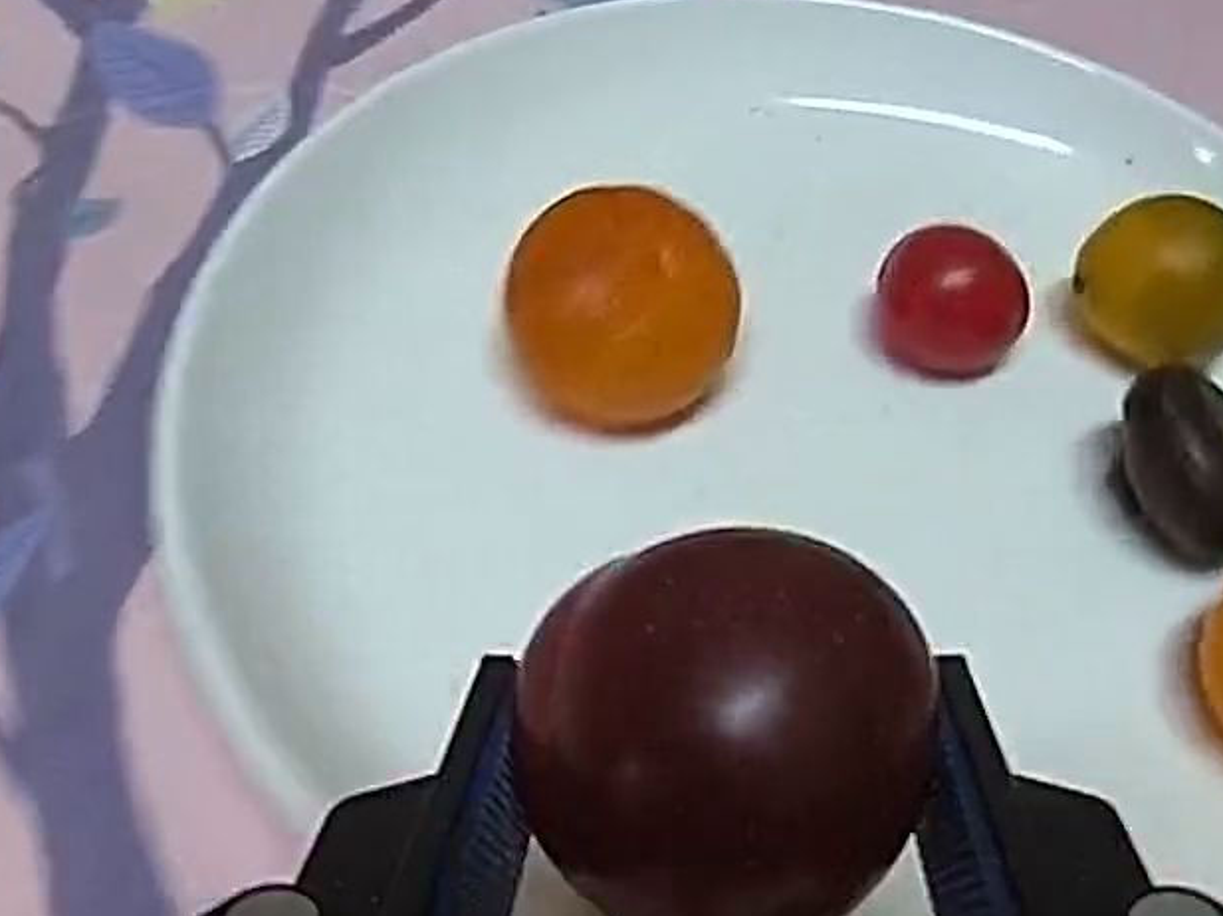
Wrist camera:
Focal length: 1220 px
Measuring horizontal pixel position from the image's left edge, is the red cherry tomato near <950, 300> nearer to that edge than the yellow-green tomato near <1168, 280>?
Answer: yes
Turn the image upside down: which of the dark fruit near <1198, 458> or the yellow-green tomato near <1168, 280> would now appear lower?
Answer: the yellow-green tomato
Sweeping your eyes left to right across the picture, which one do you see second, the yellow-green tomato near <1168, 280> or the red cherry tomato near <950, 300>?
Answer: the yellow-green tomato
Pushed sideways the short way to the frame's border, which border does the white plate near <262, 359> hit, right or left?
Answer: left
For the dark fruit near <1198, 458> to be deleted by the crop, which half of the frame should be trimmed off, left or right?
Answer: right
